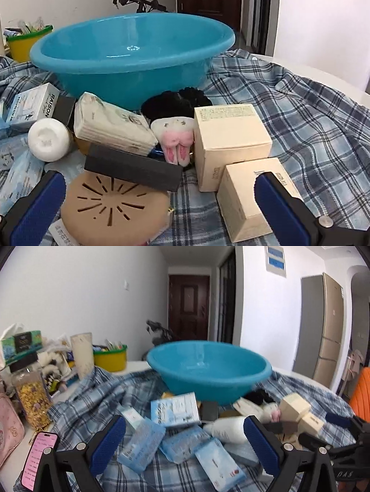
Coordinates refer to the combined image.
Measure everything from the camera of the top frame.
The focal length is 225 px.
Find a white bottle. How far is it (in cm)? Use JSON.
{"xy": [49, 140], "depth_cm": 17.6}
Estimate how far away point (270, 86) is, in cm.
38.7
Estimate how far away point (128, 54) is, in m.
0.506
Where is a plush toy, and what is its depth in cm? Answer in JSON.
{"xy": [176, 137], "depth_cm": 21.0}
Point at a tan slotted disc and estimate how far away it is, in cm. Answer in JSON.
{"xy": [114, 212], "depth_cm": 14.2}
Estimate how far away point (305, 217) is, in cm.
6.3
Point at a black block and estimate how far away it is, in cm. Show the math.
Location: (134, 167)
Edge pixels: (87, 156), (180, 180)
Span in pixels = √((180 - 87)² + (180 - 156)²) = 96 px
Actual span ≈ 6.7 cm
Depth = focal length · actual span / span in pixels = 225 · 6.7 / 96 = 15.7 cm
